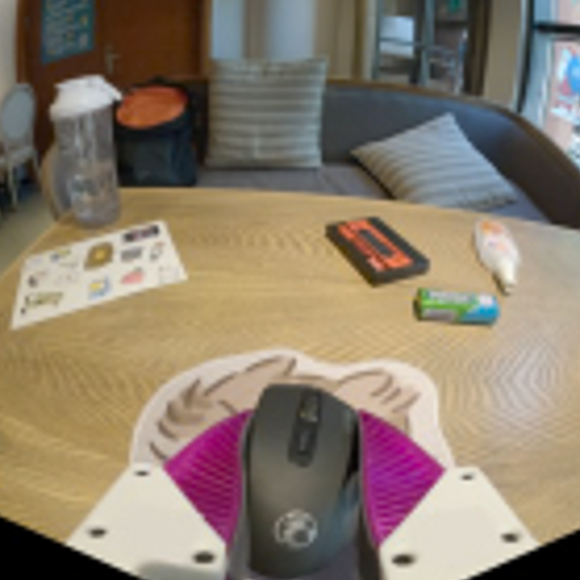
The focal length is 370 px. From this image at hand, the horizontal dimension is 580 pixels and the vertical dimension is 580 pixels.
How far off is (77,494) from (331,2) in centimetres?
286.3

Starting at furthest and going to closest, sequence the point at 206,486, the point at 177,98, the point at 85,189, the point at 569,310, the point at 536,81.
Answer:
1. the point at 536,81
2. the point at 177,98
3. the point at 85,189
4. the point at 569,310
5. the point at 206,486

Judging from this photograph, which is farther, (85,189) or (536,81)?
(536,81)

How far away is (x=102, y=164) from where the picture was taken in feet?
1.461

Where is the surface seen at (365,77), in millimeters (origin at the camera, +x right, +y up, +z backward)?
(466, 1354, -2009)

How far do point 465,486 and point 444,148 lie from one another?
1315mm

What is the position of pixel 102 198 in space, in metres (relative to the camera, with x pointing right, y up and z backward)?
(-0.275, 0.132, -0.470)

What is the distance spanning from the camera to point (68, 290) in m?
0.374

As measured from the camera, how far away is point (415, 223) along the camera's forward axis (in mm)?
512

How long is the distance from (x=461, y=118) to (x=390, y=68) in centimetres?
103.7

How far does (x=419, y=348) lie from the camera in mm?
317

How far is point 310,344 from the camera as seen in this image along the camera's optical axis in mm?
322

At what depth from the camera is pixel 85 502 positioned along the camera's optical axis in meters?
0.190

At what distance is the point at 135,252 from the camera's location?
0.435 metres

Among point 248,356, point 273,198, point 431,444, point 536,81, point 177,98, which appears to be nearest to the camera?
point 431,444

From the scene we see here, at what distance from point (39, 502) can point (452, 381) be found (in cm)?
34.9

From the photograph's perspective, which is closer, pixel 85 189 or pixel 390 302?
pixel 390 302

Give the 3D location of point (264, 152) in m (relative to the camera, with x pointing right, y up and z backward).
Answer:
(-0.094, 0.498, -1.259)

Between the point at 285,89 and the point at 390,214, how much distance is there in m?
0.909

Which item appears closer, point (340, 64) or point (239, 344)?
point (239, 344)

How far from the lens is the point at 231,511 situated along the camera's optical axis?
0.285ft

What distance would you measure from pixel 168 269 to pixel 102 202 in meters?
0.181

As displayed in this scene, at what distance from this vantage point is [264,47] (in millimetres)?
2148
